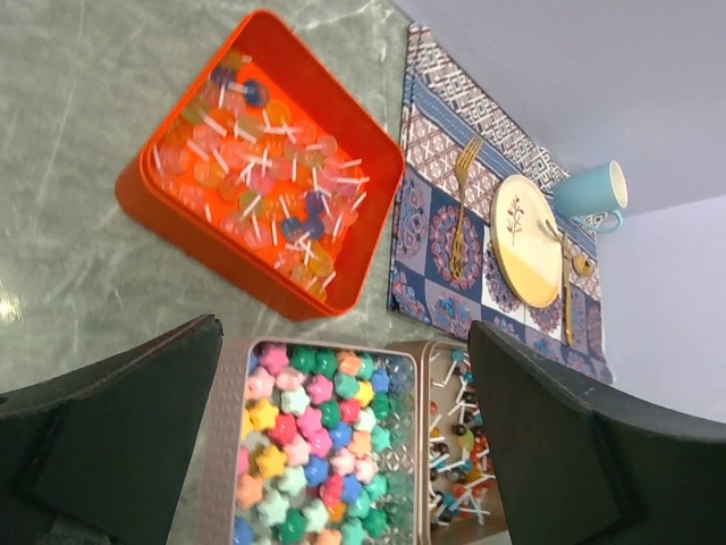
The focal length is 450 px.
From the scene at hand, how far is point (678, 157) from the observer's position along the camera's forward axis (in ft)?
2.52

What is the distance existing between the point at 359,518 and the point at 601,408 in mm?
356

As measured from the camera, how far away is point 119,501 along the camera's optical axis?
0.09m

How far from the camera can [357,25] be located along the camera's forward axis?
1.643ft

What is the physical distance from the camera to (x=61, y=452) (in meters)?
0.07

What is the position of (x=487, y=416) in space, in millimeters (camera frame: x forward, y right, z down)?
(127, 36, 40)

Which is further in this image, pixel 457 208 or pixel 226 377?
pixel 457 208

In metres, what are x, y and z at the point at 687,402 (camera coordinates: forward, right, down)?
(0.773, 0.575, 0.224)

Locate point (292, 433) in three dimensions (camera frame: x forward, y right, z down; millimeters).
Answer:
(342, -54, 122)

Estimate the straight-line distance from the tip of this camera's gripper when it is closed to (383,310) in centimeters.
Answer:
30.9

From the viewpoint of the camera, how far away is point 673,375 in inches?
31.55

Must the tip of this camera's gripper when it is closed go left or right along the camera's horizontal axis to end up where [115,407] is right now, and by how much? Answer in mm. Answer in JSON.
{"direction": "left", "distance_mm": 42}

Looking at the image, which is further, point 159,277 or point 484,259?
point 484,259

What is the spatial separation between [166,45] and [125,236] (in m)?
0.16

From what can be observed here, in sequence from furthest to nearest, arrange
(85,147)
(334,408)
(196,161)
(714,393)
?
(714,393)
(334,408)
(196,161)
(85,147)

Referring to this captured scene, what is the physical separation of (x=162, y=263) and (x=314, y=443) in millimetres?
181

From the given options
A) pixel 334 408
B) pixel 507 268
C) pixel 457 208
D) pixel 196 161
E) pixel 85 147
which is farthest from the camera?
pixel 507 268

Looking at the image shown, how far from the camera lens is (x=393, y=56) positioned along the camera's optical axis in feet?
1.76

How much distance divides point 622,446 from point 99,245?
30.7cm

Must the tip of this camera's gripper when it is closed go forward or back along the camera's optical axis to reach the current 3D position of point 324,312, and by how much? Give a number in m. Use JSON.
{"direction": "forward", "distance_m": 0.189}

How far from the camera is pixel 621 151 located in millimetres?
784

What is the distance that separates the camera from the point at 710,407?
74.9 cm

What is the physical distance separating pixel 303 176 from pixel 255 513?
0.908 feet

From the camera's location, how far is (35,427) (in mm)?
65

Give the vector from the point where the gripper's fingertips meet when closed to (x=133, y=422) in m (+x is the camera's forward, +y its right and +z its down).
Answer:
(-0.056, -0.043, 0.014)

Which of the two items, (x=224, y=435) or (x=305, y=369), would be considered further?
(x=305, y=369)

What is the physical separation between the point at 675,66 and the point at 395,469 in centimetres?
64.2
